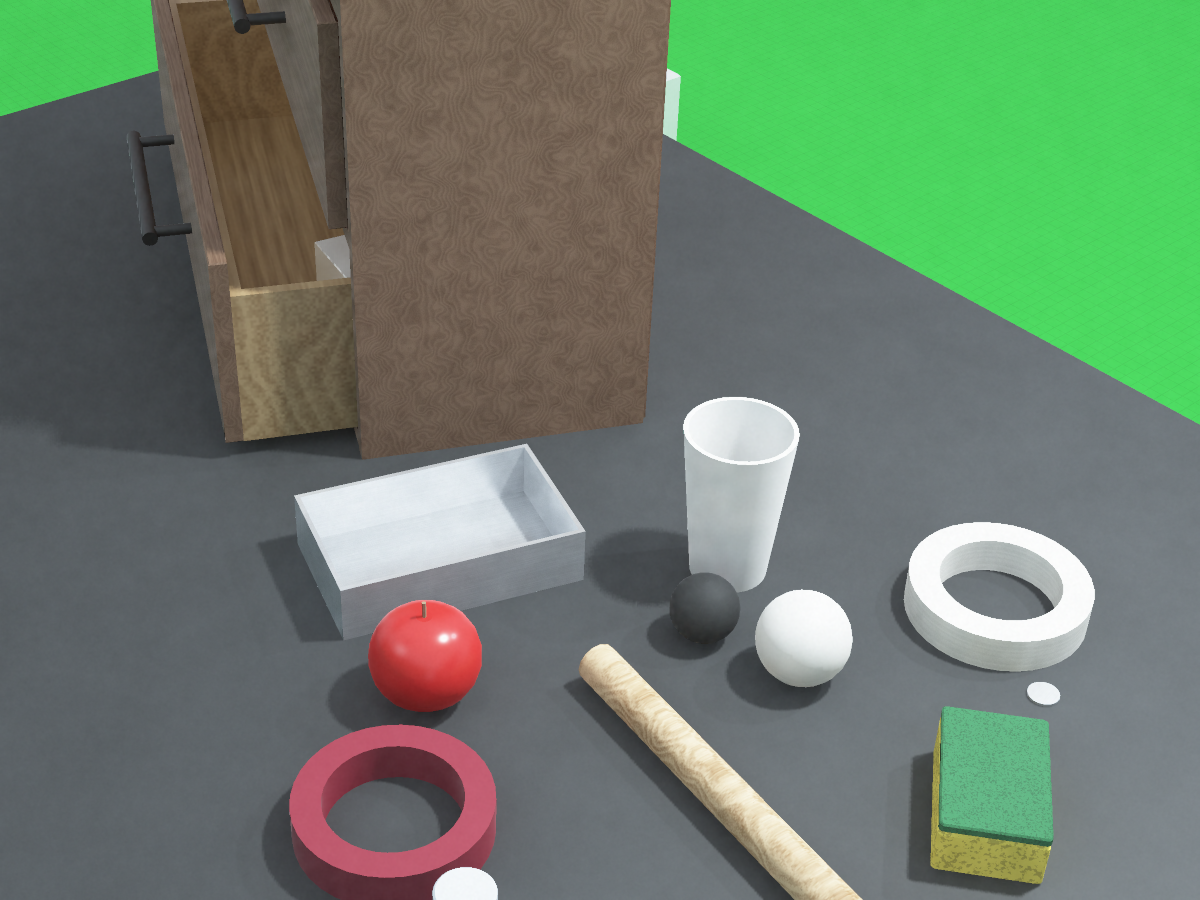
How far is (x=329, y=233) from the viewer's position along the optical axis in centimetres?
148.3

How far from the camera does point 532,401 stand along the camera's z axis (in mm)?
1280

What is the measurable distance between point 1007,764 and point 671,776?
0.184 meters

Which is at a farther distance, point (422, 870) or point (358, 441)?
point (358, 441)

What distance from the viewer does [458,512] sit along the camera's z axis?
1223 millimetres

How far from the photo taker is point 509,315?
1233 millimetres

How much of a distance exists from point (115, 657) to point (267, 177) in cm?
56.8

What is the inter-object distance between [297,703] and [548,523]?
0.707 feet

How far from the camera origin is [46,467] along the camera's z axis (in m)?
1.250

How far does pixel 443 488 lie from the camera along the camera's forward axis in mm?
1214

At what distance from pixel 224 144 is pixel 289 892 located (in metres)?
0.813

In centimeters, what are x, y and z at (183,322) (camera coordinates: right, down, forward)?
(-31.1, -9.5, 140.0)

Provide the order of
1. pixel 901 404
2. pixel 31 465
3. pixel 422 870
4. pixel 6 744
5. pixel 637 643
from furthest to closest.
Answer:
pixel 901 404 → pixel 31 465 → pixel 637 643 → pixel 6 744 → pixel 422 870

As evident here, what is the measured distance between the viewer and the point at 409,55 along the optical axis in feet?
3.631

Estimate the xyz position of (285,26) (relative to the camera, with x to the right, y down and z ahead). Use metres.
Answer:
(-0.215, -0.289, 1.278)

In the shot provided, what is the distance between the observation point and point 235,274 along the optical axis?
121.6 centimetres

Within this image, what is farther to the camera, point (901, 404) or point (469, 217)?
point (901, 404)
